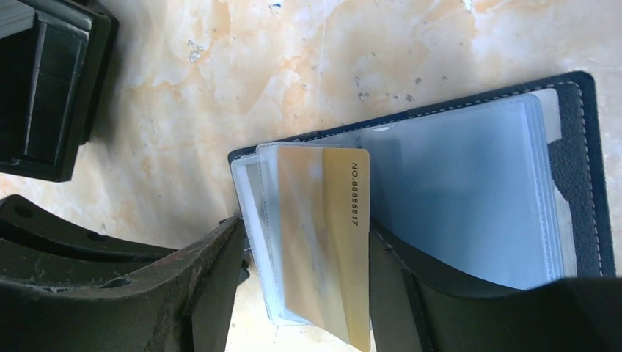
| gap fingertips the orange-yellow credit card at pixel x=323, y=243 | 0.017 m. |
